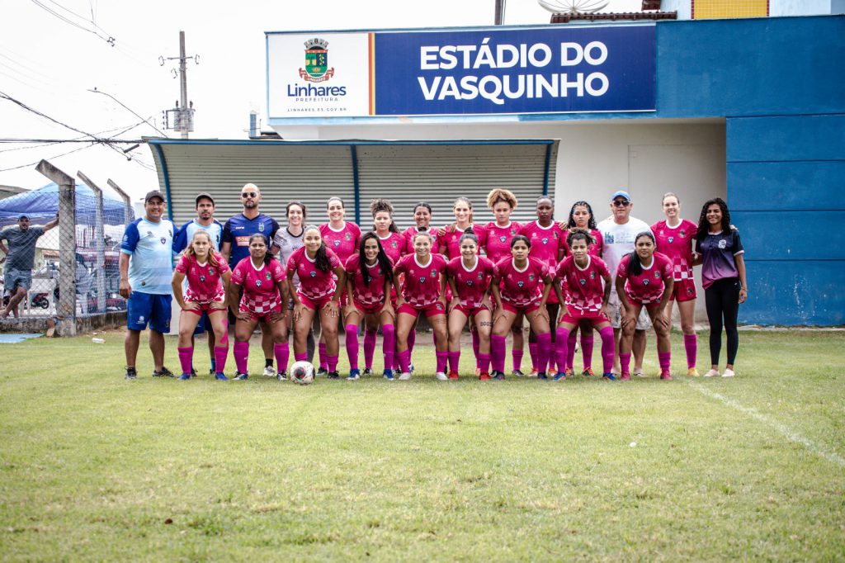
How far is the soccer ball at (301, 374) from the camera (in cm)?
853.1
